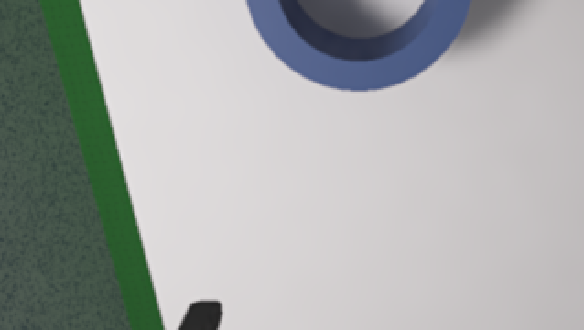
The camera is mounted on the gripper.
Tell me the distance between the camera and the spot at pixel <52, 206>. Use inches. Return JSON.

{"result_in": 42.0}

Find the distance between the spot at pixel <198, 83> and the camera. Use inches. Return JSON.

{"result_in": 15.6}

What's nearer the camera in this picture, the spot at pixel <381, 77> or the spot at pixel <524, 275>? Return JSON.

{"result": "spot at pixel <381, 77>"}

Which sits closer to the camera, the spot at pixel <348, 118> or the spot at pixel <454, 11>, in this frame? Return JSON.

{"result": "spot at pixel <454, 11>"}

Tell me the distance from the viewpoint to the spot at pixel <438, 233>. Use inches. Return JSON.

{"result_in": 16.4}

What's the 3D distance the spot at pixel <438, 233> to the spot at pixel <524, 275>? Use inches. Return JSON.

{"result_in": 2.4}

